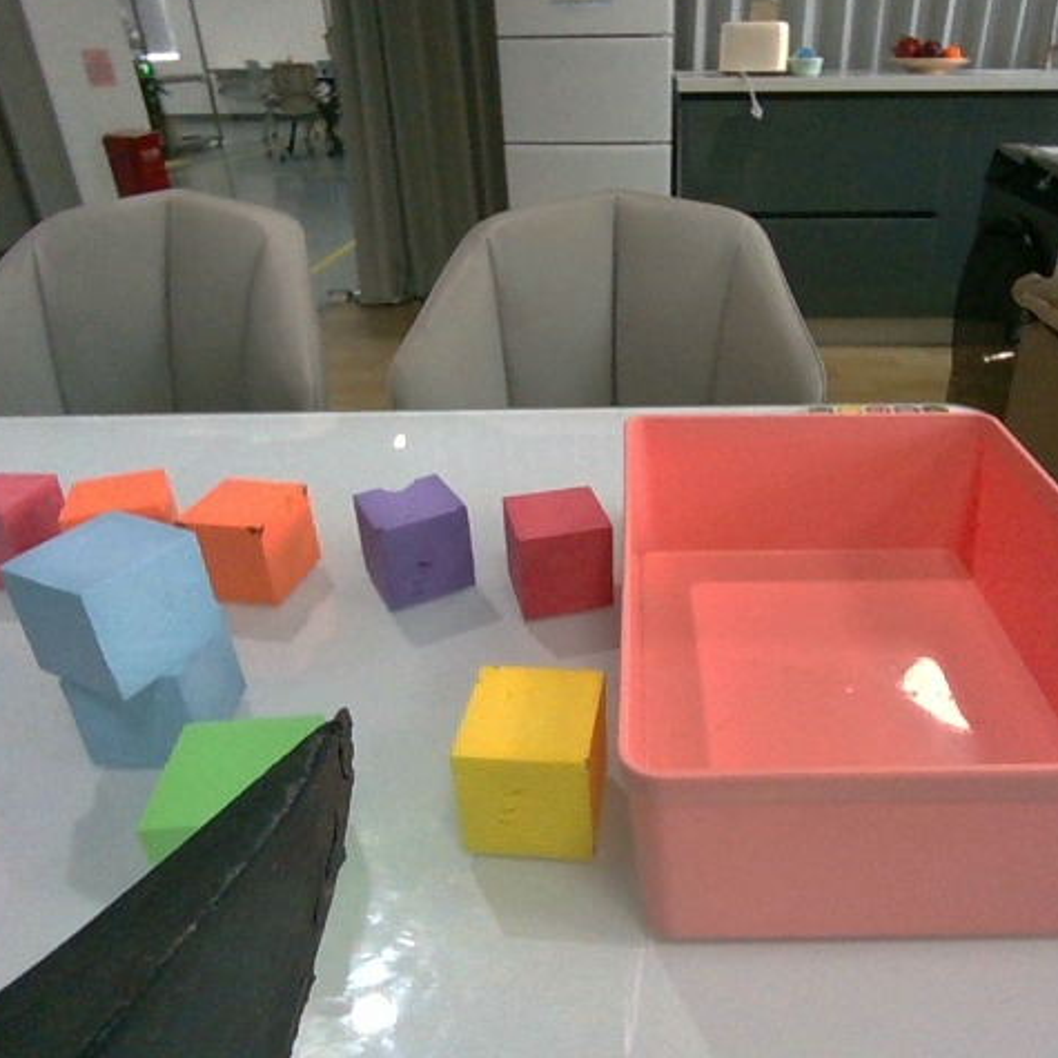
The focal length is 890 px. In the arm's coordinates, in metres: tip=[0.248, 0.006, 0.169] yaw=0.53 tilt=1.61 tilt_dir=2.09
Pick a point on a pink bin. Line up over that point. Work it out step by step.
Pink bin: at (945, 825)
Where the gripper would land: below the image
Error right in the image ≈ 0.108 m
Error up in the image ≈ 0.157 m
Image right, in the arm's axes = (cos(yaw), sin(yaw)) = (cos(0.53), sin(0.53)) = (0.863, 0.506)
Image up, in the arm's axes = (-sin(yaw), cos(yaw)) = (-0.506, 0.863)
Move = error right × image right + error up × image up = 0.108 × (0.863, 0.506) + 0.157 × (-0.506, 0.863) = (0.014, 0.190) m
Goal = tip + move = (0.248, 0.006) + (0.014, 0.190) = (0.262, 0.196) m
Length of the move = √(0.014² + 0.190²) = 0.191 m
Lined up before the move (within 0.02 m)? 0.191 ≥ 0.02, so no
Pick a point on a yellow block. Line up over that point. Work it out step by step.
Yellow block: at (533, 758)
Where the gripper would land: below the image
Error right in the image ≈ -0.046 m
Error up in the image ≈ 0.208 m
Image right, in the arm's axes = (cos(yaw), sin(yaw)) = (cos(0.53), sin(0.53)) = (0.863, 0.506)
Image up, in the arm's axes = (-sin(yaw), cos(yaw)) = (-0.506, 0.863)
Move = error right × image right + error up × image up = -0.046 × (0.863, 0.506) + 0.208 × (-0.506, 0.863) = (-0.145, 0.156) m
Goal = tip + move = (0.248, 0.006) + (-0.145, 0.156) = (0.103, 0.162) m
Length of the move = √((-0.145)² + 0.156²) = 0.213 m
Lined up before the move (within 0.02 m)? 0.213 ≥ 0.02, so no
